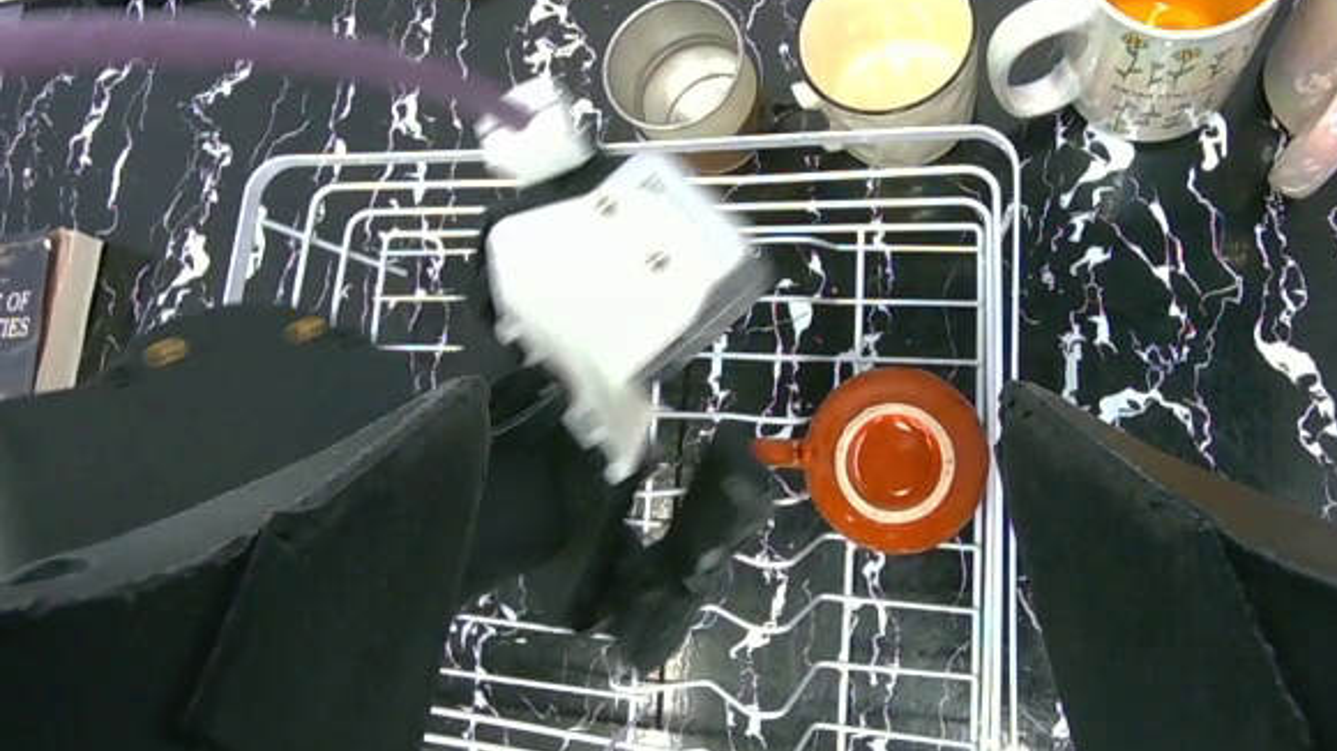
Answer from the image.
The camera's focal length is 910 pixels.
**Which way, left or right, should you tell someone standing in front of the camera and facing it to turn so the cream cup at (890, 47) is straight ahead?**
left

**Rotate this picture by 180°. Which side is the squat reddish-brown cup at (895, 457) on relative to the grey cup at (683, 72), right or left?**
left

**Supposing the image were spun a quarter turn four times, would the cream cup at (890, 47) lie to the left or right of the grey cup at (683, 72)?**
right

